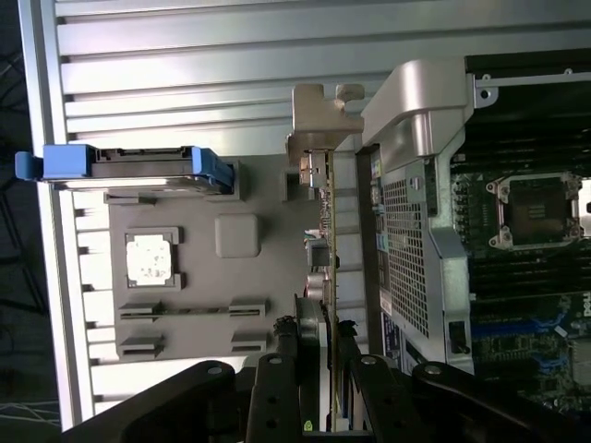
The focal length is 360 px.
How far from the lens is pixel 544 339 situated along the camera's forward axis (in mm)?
373

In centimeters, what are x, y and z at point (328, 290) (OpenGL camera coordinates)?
(1.5, -2.8, -15.7)

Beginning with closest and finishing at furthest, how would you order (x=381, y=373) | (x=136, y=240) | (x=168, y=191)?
(x=381, y=373) < (x=168, y=191) < (x=136, y=240)

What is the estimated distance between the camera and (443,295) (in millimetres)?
217

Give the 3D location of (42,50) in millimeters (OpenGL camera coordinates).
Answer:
(-265, 185, -378)

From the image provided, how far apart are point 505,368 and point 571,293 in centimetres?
10.4

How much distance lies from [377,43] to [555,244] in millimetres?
276

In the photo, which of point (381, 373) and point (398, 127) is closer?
point (381, 373)

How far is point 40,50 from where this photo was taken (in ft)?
1.237

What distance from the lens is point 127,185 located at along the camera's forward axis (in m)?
0.234

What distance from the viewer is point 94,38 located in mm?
376

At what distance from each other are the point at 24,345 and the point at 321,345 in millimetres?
1464

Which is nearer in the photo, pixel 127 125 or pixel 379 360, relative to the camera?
pixel 379 360

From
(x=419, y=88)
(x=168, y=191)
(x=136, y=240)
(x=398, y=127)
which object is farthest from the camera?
(x=136, y=240)

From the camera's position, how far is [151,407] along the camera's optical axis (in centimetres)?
8.3

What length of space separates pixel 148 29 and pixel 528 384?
0.542m

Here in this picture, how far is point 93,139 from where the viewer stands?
379mm

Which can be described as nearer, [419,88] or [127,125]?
[419,88]

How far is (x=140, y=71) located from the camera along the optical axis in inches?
14.83

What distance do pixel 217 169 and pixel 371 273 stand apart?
0.193 meters

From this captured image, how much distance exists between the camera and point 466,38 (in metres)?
0.377

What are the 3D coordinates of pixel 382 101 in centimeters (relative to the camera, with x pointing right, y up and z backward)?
(6.3, 8.8, -25.8)

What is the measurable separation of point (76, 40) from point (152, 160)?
256mm
